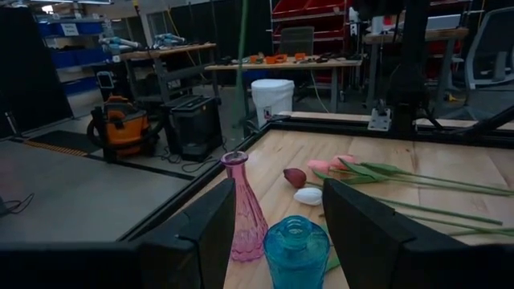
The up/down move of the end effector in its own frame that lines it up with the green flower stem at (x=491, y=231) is 6.8 inches down.
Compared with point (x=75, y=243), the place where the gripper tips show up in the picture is higher.
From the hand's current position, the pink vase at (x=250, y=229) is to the left.
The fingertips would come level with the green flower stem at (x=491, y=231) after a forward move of 7.7 inches.
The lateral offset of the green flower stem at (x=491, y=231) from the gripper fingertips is 12.1 inches to the right.
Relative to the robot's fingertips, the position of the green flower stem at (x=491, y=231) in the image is lower.
